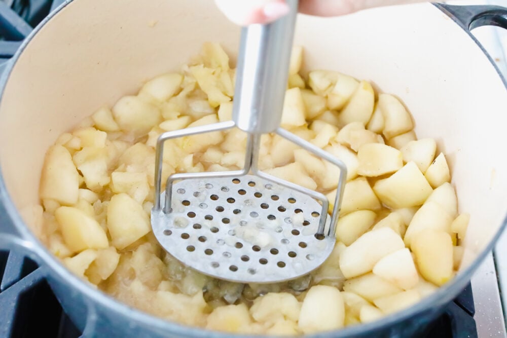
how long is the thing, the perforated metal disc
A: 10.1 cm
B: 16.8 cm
A
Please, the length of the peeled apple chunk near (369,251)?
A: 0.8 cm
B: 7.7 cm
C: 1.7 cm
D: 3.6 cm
D
